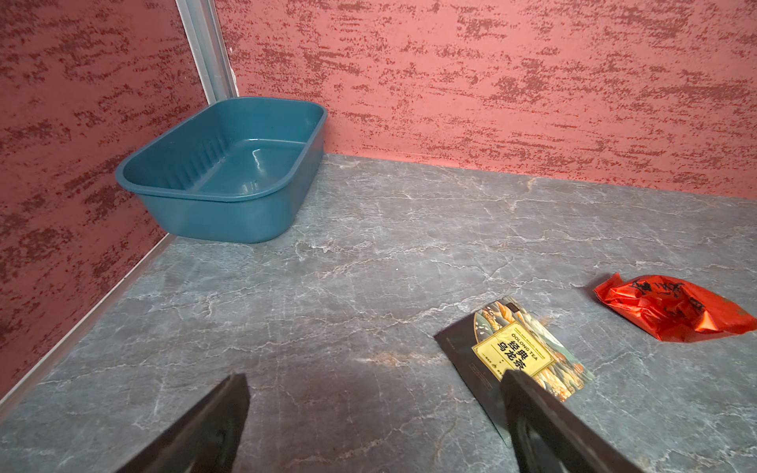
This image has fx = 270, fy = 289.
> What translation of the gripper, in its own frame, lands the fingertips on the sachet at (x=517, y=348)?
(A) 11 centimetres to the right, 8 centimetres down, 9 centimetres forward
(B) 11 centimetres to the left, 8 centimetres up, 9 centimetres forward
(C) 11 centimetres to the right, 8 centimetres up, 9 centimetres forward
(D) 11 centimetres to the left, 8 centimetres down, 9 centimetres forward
A
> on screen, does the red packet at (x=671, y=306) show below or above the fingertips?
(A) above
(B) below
A
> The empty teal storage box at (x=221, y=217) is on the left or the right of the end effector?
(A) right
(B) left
B
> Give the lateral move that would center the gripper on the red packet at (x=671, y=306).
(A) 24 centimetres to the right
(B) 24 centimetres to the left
A
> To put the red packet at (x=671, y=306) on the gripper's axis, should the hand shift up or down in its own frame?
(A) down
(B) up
A
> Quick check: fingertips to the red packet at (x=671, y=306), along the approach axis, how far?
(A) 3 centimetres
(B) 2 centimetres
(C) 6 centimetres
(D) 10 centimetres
D
